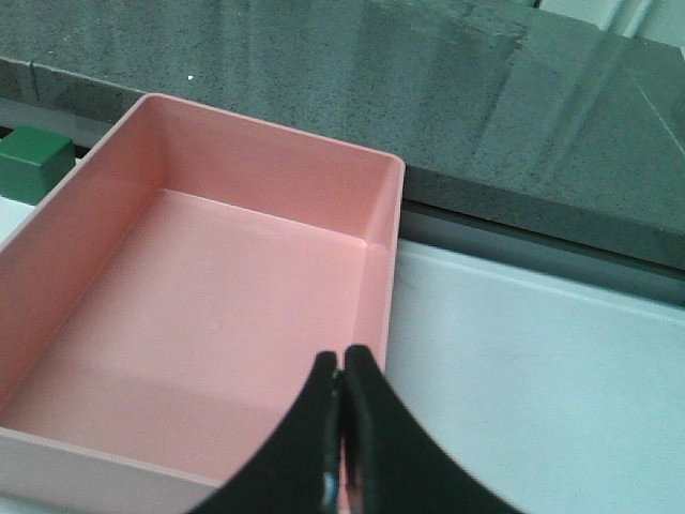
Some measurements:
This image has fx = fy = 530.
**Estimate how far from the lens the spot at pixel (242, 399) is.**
38.6 cm

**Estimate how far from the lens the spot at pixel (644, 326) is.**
54.7 cm

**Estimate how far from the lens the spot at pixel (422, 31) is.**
76.8 cm

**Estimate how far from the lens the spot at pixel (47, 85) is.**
49.3 cm

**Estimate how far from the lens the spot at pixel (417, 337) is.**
47.0 cm

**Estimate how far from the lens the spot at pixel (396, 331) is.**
47.1 cm

